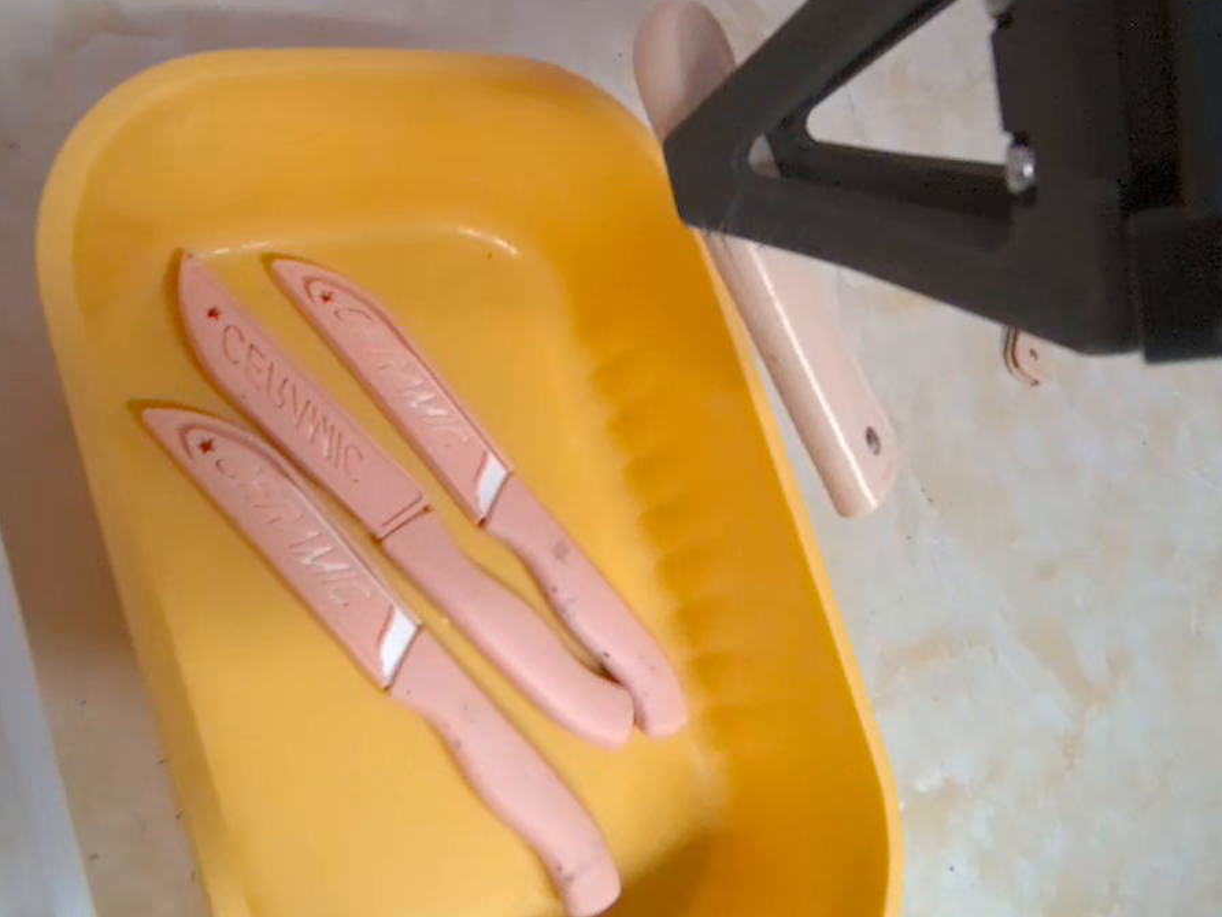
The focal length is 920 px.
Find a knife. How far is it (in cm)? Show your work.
Position in the image: (270, 506)
Opposite edges: (186, 410), (613, 902)
Size in the image = sqrt((613 - 186)^2 + (902 - 410)^2) = 651 px
Actual size: about 16.9 cm
Distance from the camera = focal length * actual size / size in the image = 920 * 16.9 / 651 = 23.9 cm
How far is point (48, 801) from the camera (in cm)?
15.0
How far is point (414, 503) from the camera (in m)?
0.259
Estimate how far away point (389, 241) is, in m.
0.276
